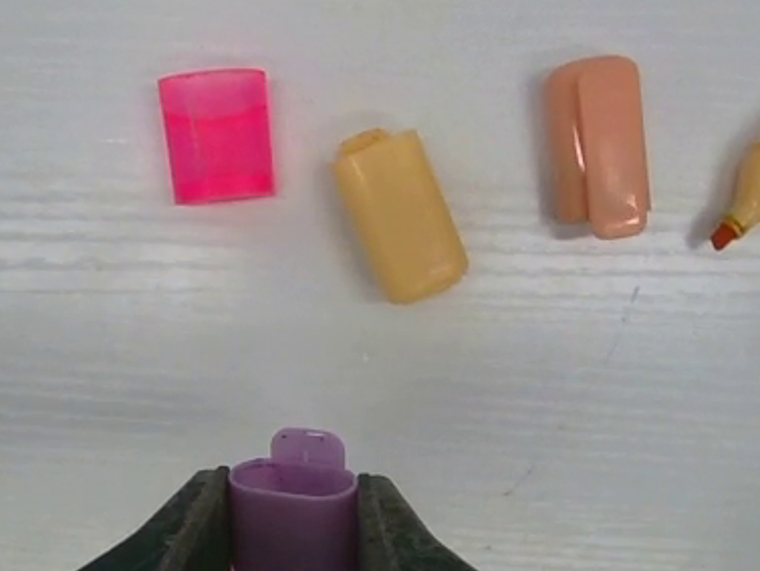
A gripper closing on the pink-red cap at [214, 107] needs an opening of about 0.025m.
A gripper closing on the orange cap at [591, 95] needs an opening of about 0.022m.
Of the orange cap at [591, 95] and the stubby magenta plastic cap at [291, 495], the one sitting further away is the orange cap.
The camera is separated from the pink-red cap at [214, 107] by 0.192m.
